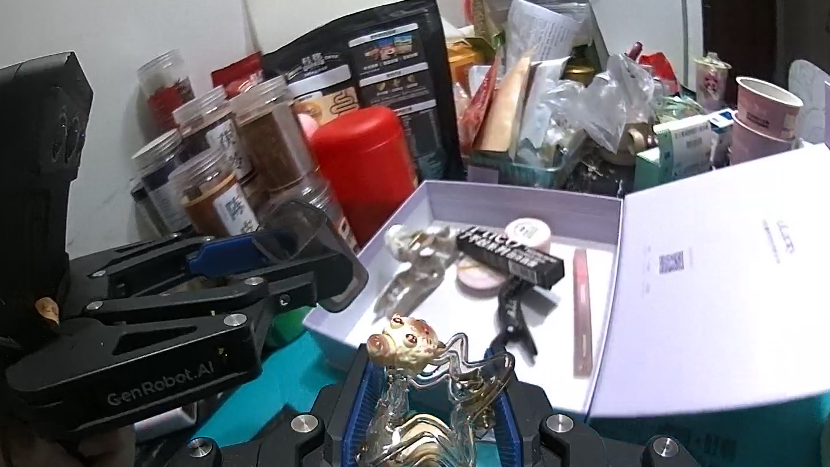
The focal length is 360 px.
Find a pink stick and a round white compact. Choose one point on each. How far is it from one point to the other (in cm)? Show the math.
Pink stick: at (582, 316), depth ~ 27.6 cm
Round white compact: at (531, 231), depth ~ 35.5 cm
Difference in the image plane ~ 7.8 cm
Depth difference = 35.5 - 27.6 = 7.9 cm
Total distance = sqrt(difference in the image plane**2 + depth difference**2) = sqrt(7.8**2 + 7.9**2) = 11.1 cm
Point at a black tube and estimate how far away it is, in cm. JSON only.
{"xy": [510, 251], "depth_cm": 31.4}
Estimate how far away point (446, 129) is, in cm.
45.1
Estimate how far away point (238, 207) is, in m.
0.285
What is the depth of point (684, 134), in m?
0.328
